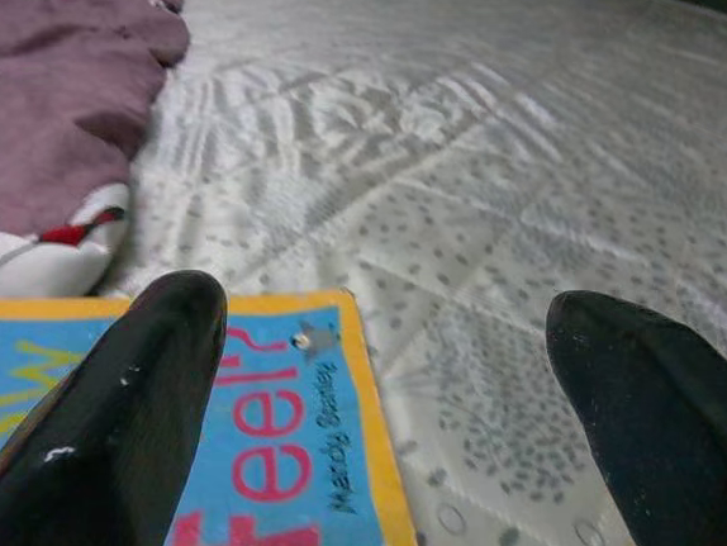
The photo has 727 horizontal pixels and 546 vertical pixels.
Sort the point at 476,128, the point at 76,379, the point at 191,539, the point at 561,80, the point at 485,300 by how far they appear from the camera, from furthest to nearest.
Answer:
1. the point at 561,80
2. the point at 476,128
3. the point at 485,300
4. the point at 191,539
5. the point at 76,379

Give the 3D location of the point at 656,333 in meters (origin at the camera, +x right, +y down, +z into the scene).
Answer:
(0.042, 0.009, 0.075)

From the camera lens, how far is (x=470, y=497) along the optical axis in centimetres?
18.9

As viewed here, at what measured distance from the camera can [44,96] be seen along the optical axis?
394mm

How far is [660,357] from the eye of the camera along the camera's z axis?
0.070 m

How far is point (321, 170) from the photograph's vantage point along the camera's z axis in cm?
38.7

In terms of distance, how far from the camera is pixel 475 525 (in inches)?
7.12

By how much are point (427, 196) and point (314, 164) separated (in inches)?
3.65

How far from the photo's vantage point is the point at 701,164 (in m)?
0.444

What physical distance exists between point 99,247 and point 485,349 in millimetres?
199

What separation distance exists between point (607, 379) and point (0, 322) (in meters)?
0.241

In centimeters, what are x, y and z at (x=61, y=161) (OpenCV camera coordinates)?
(-17.6, -6.5, 29.6)

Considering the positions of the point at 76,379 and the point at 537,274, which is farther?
the point at 537,274

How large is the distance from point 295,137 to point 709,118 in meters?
0.437

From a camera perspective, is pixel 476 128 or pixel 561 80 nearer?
pixel 476 128

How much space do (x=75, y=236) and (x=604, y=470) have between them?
0.257 m

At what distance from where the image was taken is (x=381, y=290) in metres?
0.278

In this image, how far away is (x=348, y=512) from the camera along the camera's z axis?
0.558 ft

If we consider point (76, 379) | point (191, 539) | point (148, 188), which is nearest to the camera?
point (76, 379)

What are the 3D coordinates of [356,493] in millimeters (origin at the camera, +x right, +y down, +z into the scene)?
(-2, 75, 176)

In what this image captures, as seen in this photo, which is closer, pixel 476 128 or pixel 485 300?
pixel 485 300

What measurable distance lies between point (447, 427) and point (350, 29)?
2.244 feet

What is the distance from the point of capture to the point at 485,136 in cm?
46.2
